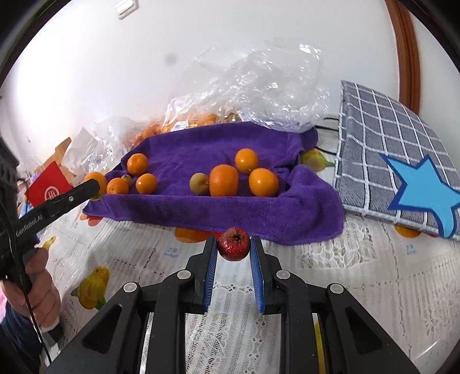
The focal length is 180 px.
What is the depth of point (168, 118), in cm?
43.7
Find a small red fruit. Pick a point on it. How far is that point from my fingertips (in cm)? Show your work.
Where the fingertips would meet: at (235, 244), depth ≈ 12.9 cm
Small red fruit: at (233, 244), depth ≈ 11.1 cm
Ahead = object depth - fingertip depth = 11.1 - 12.9 = -1.8 cm
Right of the fingertips ≈ -0.1 cm
Down from the fingertips ≈ -0.5 cm
Total distance = √(ahead² + right² + down²) = √((-1.8)² + (-0.1)² + (-0.5)²) = 1.9 cm
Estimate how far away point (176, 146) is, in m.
0.355
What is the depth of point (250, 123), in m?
0.297
